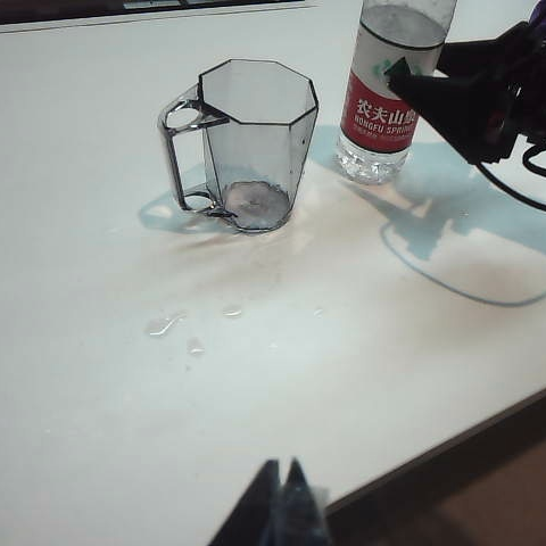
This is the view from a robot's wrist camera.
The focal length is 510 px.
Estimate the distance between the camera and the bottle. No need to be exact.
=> 16 inches
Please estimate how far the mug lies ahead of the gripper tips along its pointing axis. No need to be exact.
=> 11 inches
